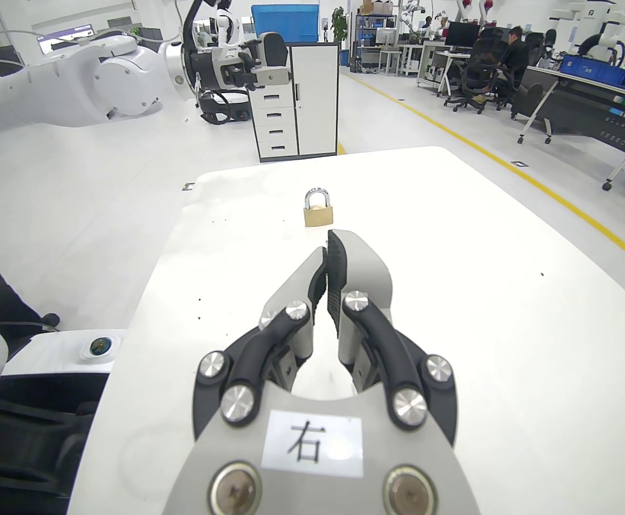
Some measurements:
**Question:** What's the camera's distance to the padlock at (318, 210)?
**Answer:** 13.9in

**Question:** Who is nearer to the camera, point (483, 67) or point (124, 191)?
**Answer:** point (124, 191)

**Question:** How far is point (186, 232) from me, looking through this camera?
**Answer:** 15.3in

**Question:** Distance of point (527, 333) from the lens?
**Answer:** 8.5in

